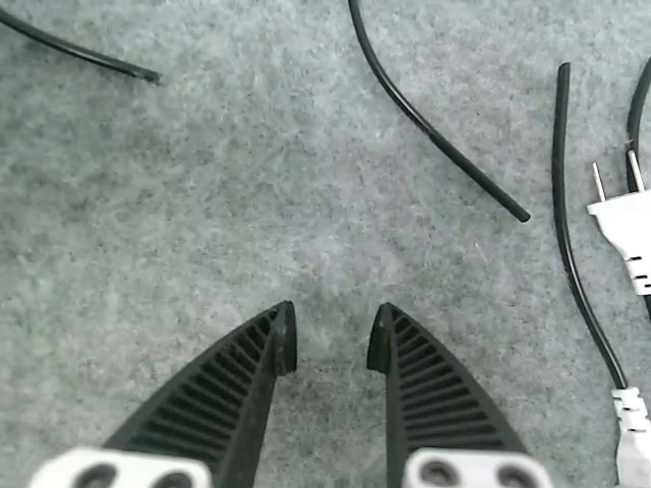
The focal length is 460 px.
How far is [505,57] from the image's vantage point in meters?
0.18

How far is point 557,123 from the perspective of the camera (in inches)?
7.04

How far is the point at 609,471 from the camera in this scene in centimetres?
16.3

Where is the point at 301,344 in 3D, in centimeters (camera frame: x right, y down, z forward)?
(-1.0, 3.2, 14.5)

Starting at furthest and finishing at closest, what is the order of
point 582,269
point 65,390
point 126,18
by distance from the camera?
point 582,269, point 126,18, point 65,390

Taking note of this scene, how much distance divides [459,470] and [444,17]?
16.3 centimetres

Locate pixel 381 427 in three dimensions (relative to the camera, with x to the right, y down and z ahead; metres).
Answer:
(0.015, 0.059, 0.147)

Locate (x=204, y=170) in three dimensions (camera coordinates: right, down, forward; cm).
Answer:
(-4.1, -2.4, 14.7)

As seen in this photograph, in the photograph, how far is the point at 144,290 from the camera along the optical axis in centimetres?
13.8

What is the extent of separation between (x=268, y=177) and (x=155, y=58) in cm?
5.3

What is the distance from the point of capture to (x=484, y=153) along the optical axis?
171 millimetres

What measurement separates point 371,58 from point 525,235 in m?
0.09

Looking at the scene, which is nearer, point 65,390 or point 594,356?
point 65,390

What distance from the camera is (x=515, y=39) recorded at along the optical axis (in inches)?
7.19

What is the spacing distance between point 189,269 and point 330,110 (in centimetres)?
7.2

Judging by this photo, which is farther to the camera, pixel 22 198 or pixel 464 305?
pixel 464 305

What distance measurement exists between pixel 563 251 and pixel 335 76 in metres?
0.10

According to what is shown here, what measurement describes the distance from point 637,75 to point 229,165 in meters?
0.17

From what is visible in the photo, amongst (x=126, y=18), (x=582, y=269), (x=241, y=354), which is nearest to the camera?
(x=241, y=354)

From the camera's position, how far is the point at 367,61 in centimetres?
16.7

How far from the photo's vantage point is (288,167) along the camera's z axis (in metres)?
0.15

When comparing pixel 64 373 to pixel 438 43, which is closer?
pixel 64 373

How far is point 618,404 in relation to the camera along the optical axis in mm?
167
